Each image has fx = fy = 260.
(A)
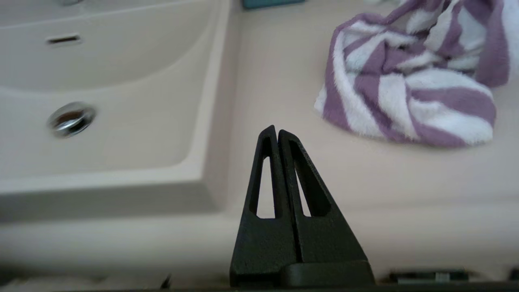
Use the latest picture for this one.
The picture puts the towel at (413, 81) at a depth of 26.6 cm.
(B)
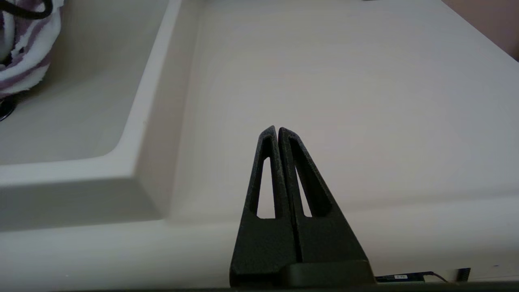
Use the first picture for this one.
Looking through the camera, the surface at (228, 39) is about 32.6 cm away.
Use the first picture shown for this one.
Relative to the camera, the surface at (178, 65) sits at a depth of 44.3 cm.
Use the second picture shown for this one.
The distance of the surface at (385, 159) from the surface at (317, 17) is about 24.7 cm.
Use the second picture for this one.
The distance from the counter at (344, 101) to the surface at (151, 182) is 19.3 cm.
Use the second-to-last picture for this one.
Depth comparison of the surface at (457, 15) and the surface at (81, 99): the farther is the surface at (81, 99).
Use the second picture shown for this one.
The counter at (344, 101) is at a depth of 26.1 cm.
